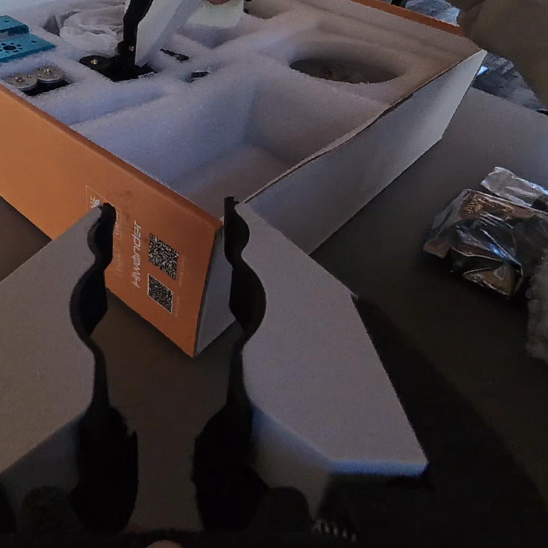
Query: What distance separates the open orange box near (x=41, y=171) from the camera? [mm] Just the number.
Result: 217
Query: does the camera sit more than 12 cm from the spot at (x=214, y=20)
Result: yep
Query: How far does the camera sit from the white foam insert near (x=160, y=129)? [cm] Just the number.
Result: 25.5
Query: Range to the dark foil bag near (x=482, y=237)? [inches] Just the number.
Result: 12.3
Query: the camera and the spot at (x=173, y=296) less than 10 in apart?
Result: yep
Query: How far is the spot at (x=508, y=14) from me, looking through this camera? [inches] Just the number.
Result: 10.3
